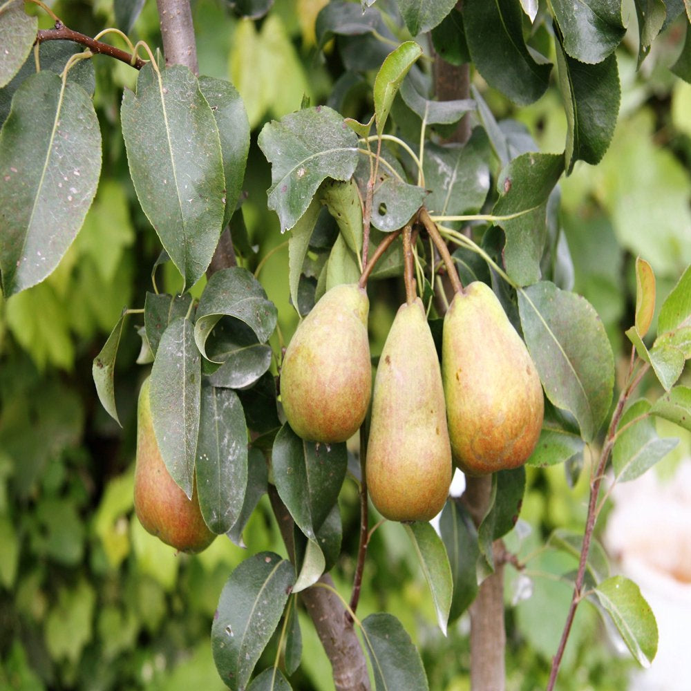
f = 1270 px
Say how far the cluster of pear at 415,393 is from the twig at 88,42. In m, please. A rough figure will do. about 0.26 m
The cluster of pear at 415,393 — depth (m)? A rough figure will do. about 0.68 m
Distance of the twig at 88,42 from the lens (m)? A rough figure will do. about 0.70 m
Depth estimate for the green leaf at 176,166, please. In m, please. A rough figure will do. about 0.68 m
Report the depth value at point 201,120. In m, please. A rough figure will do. about 0.69 m
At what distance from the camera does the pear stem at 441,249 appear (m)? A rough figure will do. about 0.71 m
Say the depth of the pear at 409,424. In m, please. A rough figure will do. about 0.67 m
